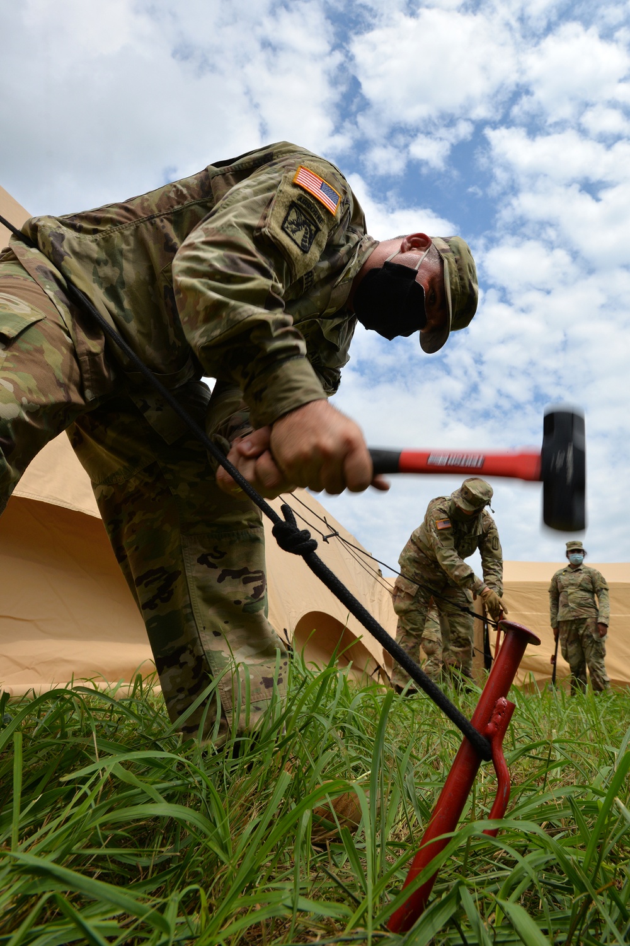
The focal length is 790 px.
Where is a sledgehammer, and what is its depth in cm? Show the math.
Pixel: (518, 465)
Edges: (371, 456), (584, 471)
Apparent span = sqrt((584 - 371)^2 + (471 - 456)^2) = 214 px
Physical span ≈ 30.4 cm
Distance from the camera = focal length * physical span / apparent span = 790 * 30.4 / 214 = 112.2 cm
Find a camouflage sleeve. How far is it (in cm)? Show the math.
Pixel: (258, 283)
Edges: (252, 423), (275, 162)
Apparent span = sqrt((275 - 252)^2 + (423 - 162)^2) = 262 px
Physical span ≈ 41.2 cm
Distance from the camera = focal length * physical span / apparent span = 790 * 41.2 / 262 = 124.2 cm
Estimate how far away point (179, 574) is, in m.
1.615
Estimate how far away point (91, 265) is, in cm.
145.5
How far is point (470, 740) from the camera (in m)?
1.101
